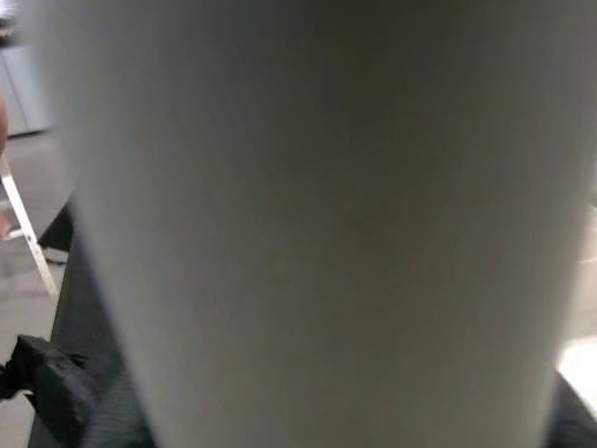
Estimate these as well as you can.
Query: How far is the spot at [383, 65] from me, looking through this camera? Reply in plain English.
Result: The estimated depth of the spot at [383, 65] from the camera is 4.0 cm.
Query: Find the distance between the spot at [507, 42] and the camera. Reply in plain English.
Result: From the viewpoint of this photo, the spot at [507, 42] is 4.0 cm away.
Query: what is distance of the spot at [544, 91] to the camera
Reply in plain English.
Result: From the viewpoint of this photo, the spot at [544, 91] is 4.3 cm away.
